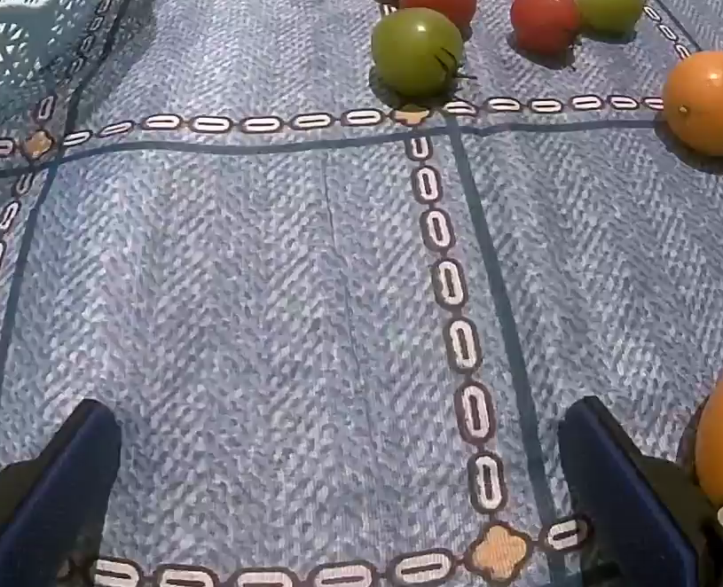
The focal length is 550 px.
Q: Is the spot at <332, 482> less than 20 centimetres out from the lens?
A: yep
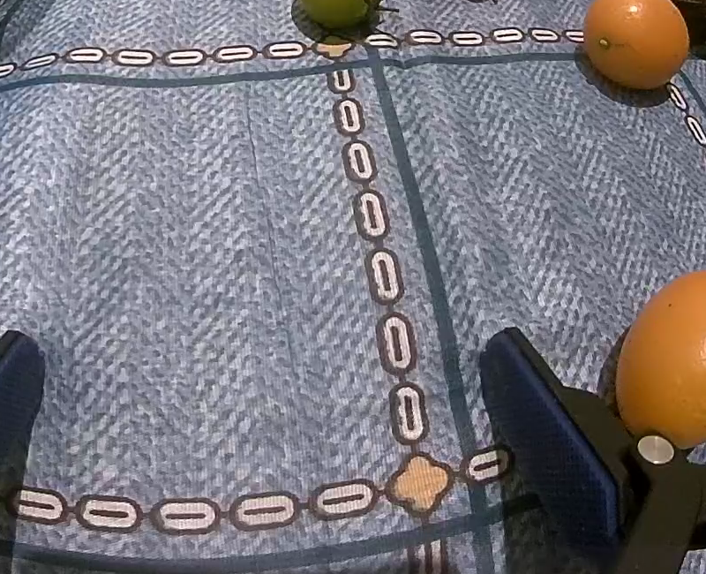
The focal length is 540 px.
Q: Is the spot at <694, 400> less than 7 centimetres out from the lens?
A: nope
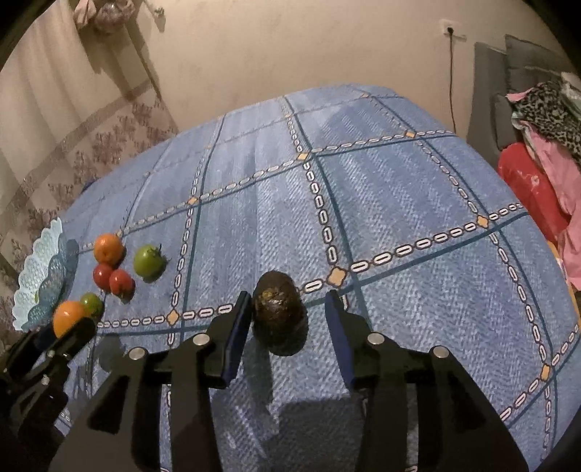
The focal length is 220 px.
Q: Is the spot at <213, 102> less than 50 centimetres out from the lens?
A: nope
